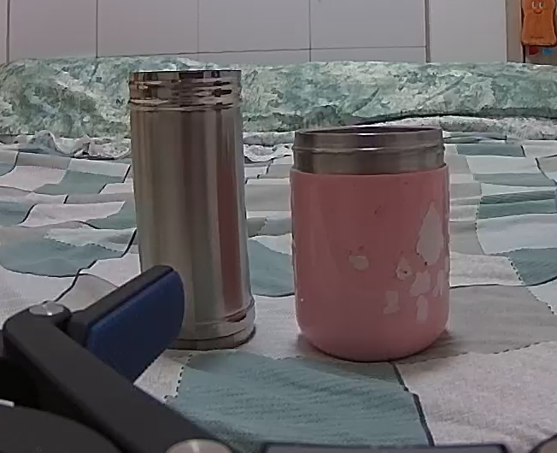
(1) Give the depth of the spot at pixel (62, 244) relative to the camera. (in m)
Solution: Around 0.53 m
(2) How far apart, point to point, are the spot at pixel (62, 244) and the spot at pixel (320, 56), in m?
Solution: Around 1.91 m
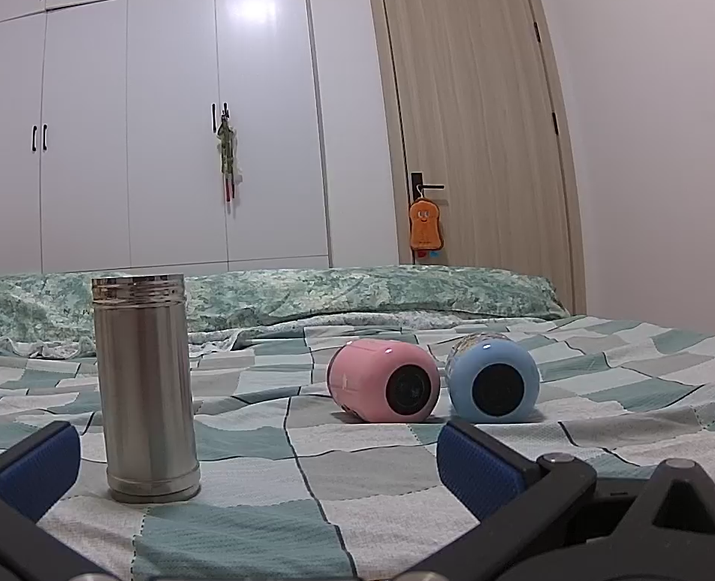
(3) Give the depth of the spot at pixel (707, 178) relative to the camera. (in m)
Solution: Around 1.70 m
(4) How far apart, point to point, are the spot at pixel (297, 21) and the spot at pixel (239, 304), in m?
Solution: Around 1.75 m
